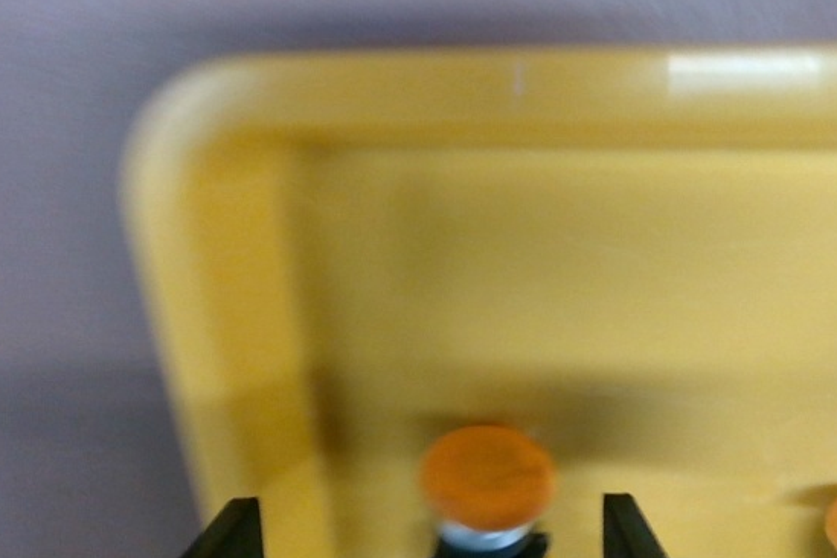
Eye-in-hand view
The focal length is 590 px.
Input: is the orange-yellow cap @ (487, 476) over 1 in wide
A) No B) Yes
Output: B)
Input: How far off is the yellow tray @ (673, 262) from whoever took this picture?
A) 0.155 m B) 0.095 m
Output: A)
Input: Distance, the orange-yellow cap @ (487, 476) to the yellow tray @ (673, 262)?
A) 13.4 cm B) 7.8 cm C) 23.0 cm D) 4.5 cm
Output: B)
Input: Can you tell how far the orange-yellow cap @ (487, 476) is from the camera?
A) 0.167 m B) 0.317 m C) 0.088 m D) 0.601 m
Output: A)
